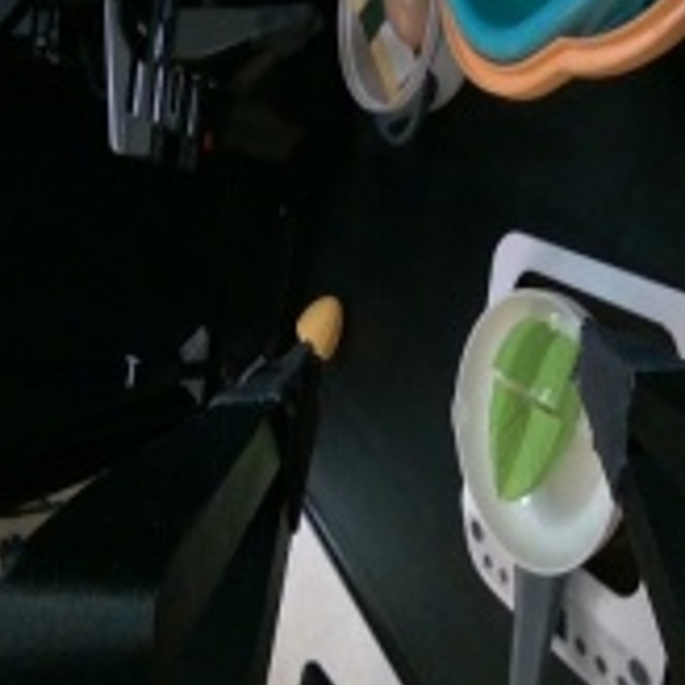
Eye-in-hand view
The distance from the camera to the spot at (469, 235) is 477 millimetres.
By my estimate, the green leaf at pixel (528, 423) is 357 millimetres from the camera.
The camera sees the spot at (586, 181) at a depth of 387 millimetres.
Between the spot at (515, 553) and the spot at (352, 578), the nearer to the camera turns out to be the spot at (515, 553).
Compared with the spot at (666, 206), the spot at (169, 202) is farther from the lens by 385 millimetres.
The picture puts the spot at (419, 507) at a depth of 543 millimetres.
